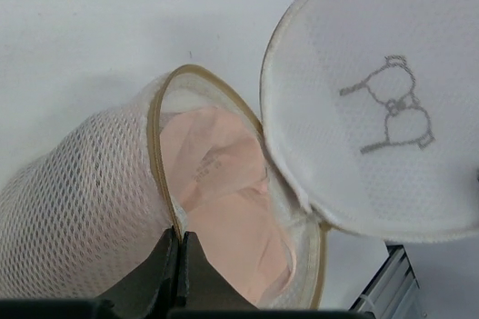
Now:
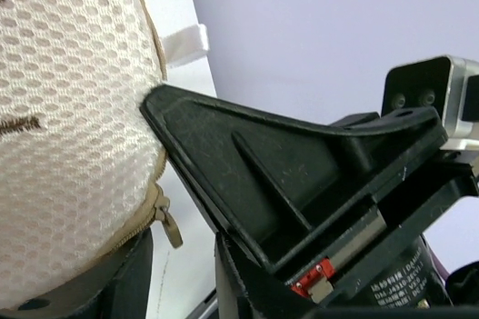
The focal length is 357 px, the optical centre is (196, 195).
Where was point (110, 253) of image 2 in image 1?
on the gripper
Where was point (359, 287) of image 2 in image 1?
moved
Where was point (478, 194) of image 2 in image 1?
out of view
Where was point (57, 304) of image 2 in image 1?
on the gripper
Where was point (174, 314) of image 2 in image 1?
out of view
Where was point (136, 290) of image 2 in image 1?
on the gripper
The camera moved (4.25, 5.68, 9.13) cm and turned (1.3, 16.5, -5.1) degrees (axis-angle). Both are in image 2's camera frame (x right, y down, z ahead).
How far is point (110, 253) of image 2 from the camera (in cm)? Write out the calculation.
Same point in image 1: it moves with the camera, so can't triangulate
Depth by eye ≈ 12.1 cm
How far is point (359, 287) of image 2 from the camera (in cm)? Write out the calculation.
Same point in image 1: it moved, so can't triangulate
Depth by eye ≈ 13.3 cm
